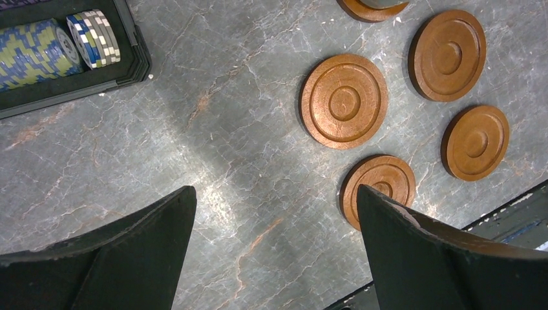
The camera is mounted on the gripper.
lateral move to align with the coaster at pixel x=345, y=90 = 81 mm right
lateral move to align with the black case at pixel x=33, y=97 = 186 mm left
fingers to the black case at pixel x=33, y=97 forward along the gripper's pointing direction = 91 mm
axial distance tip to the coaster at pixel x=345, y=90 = 183 mm
